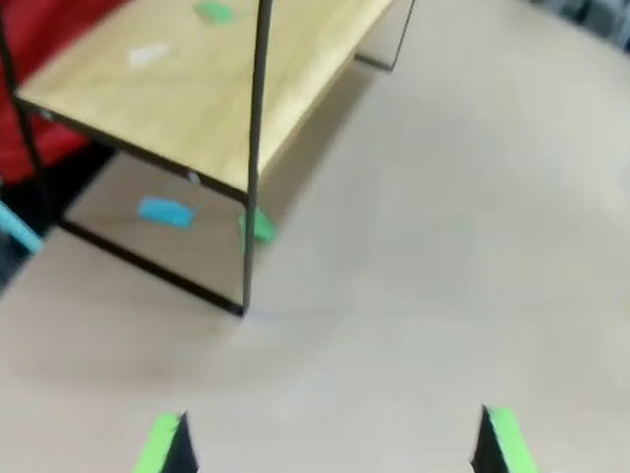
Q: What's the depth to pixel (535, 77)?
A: 724 millimetres.
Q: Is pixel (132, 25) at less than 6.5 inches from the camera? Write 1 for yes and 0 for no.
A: 0
